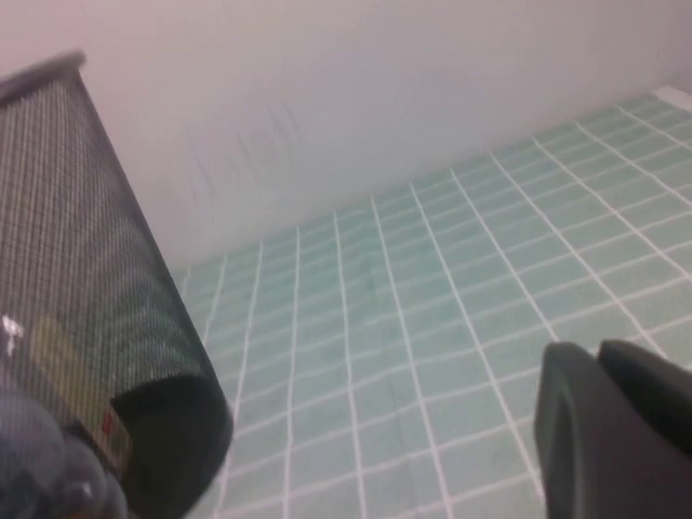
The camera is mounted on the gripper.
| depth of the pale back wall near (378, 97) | 724 mm |
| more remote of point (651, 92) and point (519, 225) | Point (651, 92) |
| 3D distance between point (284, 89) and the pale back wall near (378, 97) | 103 mm |
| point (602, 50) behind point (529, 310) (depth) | 219 mm |
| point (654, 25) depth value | 699 mm |
